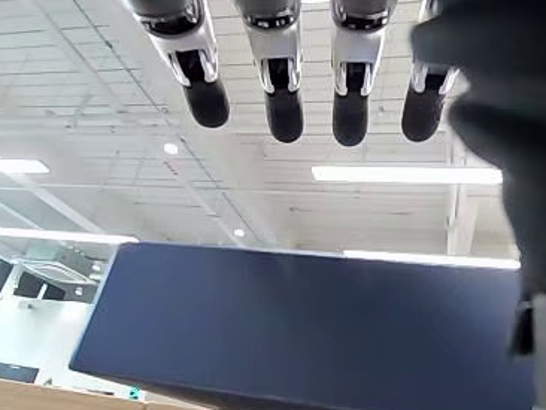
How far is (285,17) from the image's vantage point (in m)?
0.121

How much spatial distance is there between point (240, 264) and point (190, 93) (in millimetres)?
64

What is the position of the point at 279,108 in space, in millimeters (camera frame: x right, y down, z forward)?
(3, -33, 157)

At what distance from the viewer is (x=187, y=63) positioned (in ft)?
0.447

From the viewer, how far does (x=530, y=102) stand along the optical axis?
43mm

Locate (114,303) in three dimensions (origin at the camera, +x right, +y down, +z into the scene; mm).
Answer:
(-59, 37, 181)

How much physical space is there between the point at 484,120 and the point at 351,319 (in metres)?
0.108

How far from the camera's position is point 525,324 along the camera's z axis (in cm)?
5.6

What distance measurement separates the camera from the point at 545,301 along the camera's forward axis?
0.161 feet

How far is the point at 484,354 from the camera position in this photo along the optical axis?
0.414ft

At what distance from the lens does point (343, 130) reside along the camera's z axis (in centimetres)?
15.3

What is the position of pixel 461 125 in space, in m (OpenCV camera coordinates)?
(0.022, -0.009, 0.051)

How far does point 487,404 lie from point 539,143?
104 millimetres

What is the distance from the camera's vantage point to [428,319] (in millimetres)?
137

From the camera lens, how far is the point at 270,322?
6.09 inches
